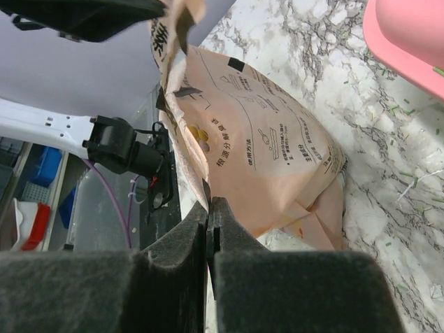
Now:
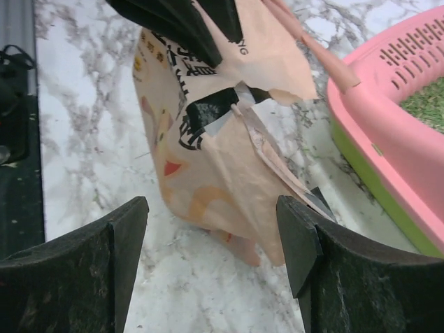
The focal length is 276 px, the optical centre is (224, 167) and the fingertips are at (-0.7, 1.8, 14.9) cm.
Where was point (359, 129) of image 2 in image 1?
[413, 58]
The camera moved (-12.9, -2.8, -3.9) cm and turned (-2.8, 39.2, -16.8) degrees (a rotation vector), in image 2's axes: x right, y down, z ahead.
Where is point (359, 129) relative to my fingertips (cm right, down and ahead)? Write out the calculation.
Same point in image 1: (413, 58)
Lens distortion: small
With the camera's turn undone = (413, 58) rotated by (2.8, -39.2, 16.8) degrees = (224, 89)
Parallax in x = 224 − 359 = -135 px
Pixels from centre = 224 − 224 = 0 px
Depth = (focal length × move right − pixels from centre × move ahead) ÷ parallax = (276 × (-12.9) − 0 × (-3.9)) ÷ (-135) = (-3560.4 − 0) ÷ (-135) = -3560.4 ÷ (-135) = 26.4 cm
Right of the camera = (x − centre x) × depth ÷ focal length = (359 − 224) × 26.4 ÷ 276 = 12.9 cm
Down from the camera = (y − centre y) × depth ÷ focal length = (129 − 167) × 26.4 ÷ 276 = -3.6 cm
From the fingertips = (right, down, depth) − fingertips = (12.9, -3.6, 26.4) − (-0.7, 1.8, 14.9) = (13.6, -5.4, 11.5) cm
Between the fingers? no
